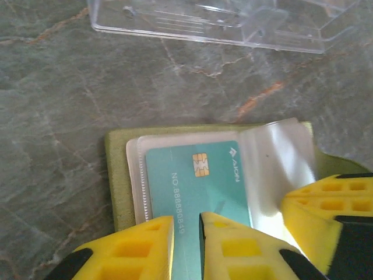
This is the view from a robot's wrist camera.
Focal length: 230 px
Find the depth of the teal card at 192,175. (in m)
0.111m.
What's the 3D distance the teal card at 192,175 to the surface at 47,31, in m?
0.093m.
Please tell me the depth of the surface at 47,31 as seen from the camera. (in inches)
4.0in.
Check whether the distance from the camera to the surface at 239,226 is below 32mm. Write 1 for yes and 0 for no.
0
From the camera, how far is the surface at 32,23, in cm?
9.9cm.
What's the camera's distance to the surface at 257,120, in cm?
15.7cm.
